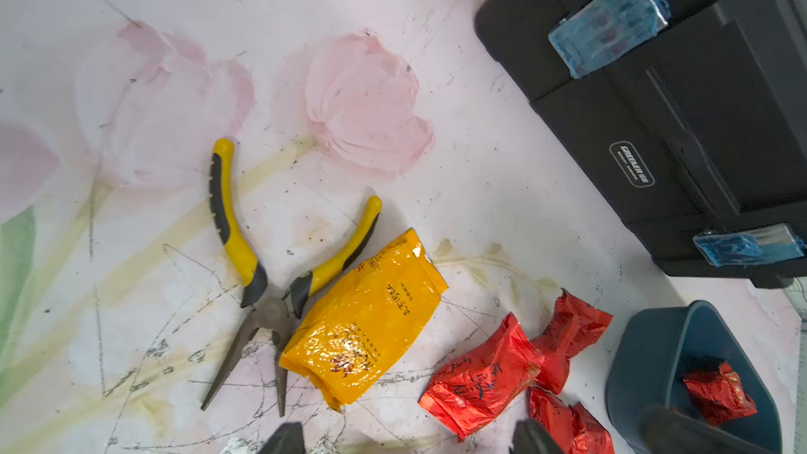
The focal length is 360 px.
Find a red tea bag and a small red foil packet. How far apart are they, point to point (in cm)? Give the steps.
Red tea bag: at (719, 397), depth: about 41.0 cm
Small red foil packet: at (481, 381), depth: about 26.4 cm
Offset in the image plane: about 31.1 cm
Depth offset = 41.0 - 26.4 = 14.6 cm
Distance = sqrt(offset in the image plane^2 + depth offset^2) = sqrt(31.1^2 + 14.6^2) = 34.4 cm
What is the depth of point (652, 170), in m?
0.35
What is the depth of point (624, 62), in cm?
28.1
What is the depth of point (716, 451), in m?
0.12
